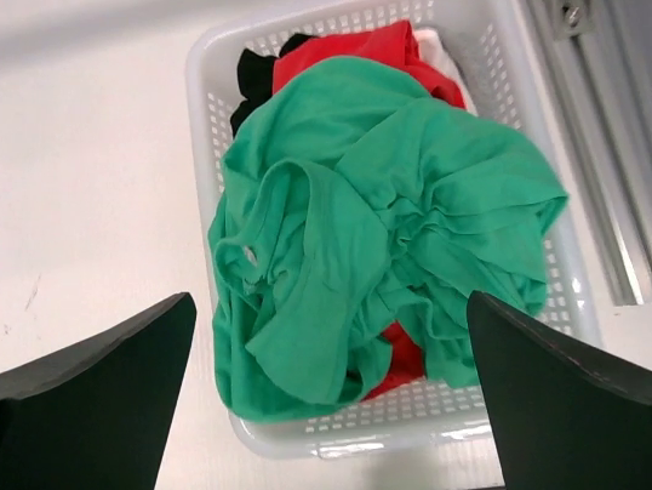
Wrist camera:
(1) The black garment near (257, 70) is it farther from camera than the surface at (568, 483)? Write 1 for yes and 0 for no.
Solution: 1
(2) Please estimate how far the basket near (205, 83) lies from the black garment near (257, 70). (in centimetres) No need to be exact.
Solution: About 5cm apart.
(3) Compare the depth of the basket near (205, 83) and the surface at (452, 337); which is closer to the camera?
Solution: Should be the surface at (452, 337).
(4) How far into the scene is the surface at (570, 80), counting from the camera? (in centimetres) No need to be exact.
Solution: 42cm.
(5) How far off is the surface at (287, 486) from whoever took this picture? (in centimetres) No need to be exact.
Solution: Roughly 43cm.
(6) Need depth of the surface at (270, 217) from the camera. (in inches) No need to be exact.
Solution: That's 12in.
